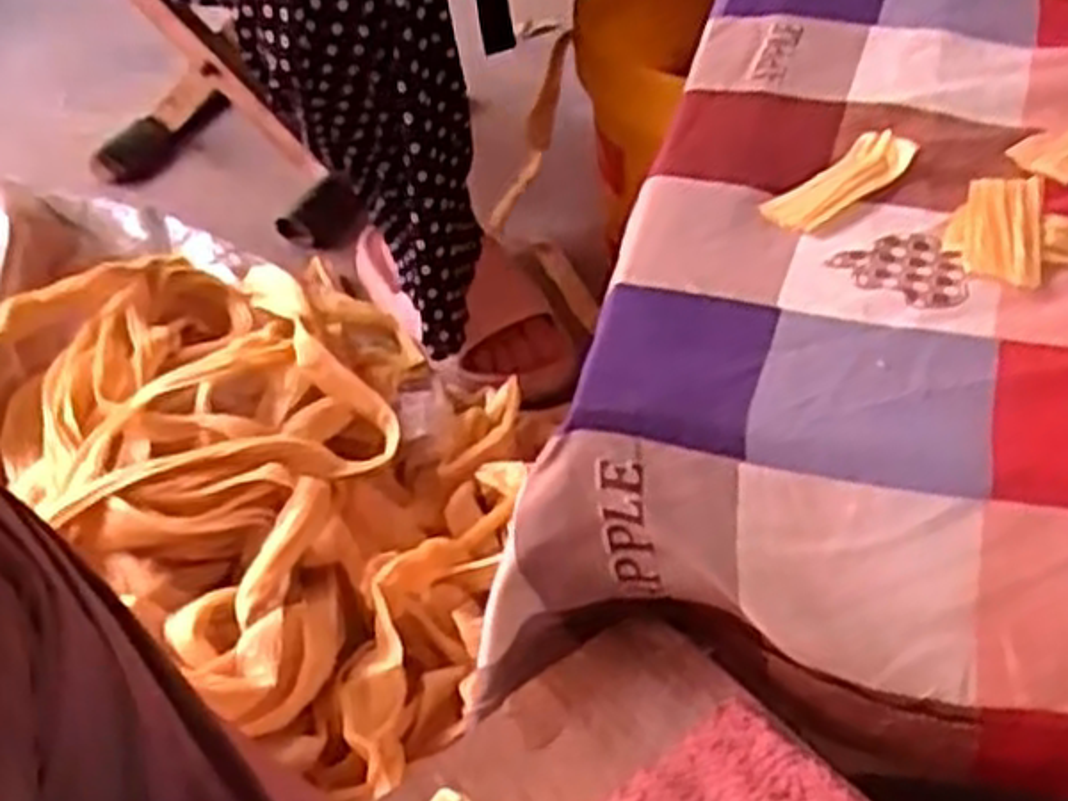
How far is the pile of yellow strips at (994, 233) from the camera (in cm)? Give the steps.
Opposite edges: (1015, 177), (1016, 288)
Physical span ≈ 4.1 cm
Span in the image = sqrt((1016 - 1015)^2 + (288 - 177)^2) = 111 px
Focal length ≈ 1230 px
Depth = focal length * physical span / span in the image = 1230 * 4.1 / 111 = 45.4 cm
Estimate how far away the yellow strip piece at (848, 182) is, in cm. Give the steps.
Opposite edges: (778, 227), (907, 138)
Physical span ≈ 6.2 cm
Span in the image = sqrt((907 - 778)^2 + (227 - 138)^2) = 157 px
Depth = focal length * physical span / span in the image = 1230 * 6.2 / 157 = 48.6 cm
